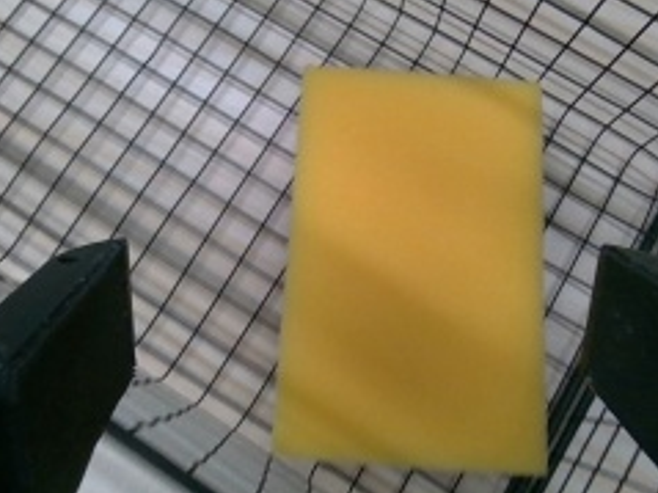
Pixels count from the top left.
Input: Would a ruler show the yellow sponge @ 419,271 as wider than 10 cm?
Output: Nope
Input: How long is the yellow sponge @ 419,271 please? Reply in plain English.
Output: Around 10.2 cm, longest side.
